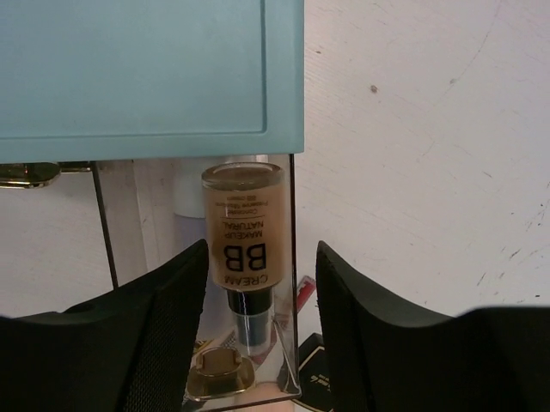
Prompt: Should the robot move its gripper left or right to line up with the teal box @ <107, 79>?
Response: left

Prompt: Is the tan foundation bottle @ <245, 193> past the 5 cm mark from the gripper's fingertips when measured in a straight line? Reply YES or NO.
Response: NO

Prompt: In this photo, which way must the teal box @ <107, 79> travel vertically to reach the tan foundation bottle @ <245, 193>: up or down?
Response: down

